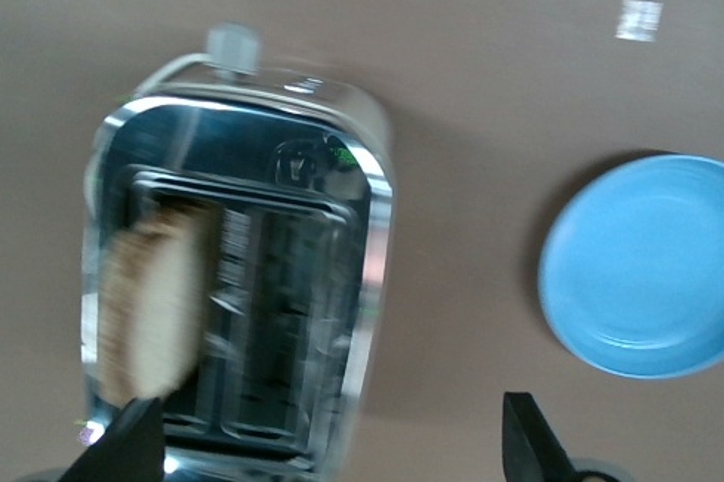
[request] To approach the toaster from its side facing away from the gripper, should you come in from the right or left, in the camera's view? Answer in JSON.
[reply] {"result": "left"}
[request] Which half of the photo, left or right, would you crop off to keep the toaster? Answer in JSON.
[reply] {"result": "right"}
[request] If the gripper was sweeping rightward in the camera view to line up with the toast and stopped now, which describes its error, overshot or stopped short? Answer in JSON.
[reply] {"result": "overshot"}
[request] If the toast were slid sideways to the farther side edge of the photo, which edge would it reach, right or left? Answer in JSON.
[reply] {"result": "right"}
